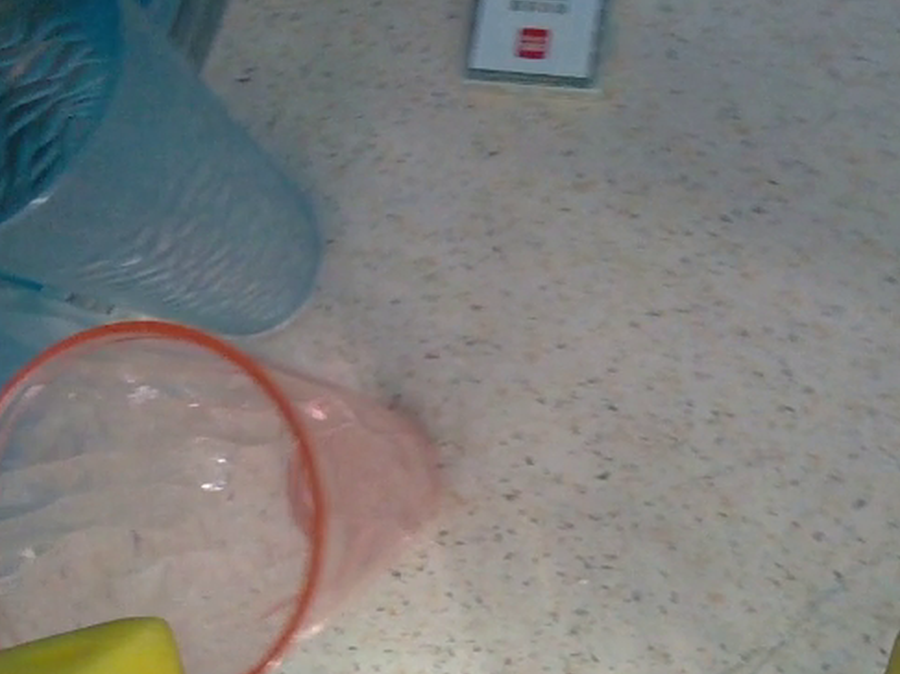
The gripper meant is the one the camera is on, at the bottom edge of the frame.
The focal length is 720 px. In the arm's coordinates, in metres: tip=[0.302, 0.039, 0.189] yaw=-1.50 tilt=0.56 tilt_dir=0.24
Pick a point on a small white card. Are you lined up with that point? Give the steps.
Small white card: at (540, 17)
Going straight down, the gripper lands at: (584, 527)
Offset right in the image ~ -0.014 m
Offset up in the image ~ 0.193 m
Image right, in the arm's axes = (cos(yaw), sin(yaw)) = (cos(-1.50), sin(-1.50)) = (0.071, -0.997)
Image up, in the arm's axes = (-sin(yaw), cos(yaw)) = (0.997, 0.071)
Move = offset right * image right + offset up * image up = -0.014 * (0.071, -0.997) + 0.193 * (0.997, 0.071) = (0.191, 0.028) m
New position = tip + move = (0.302, 0.039) + (0.191, 0.028) = (0.493, 0.067) m
Distance to move = sqrt(0.191**2 + 0.028**2) = 0.193 m
Lined up (within 0.02 m)? 0.193 >= 0.02, so no
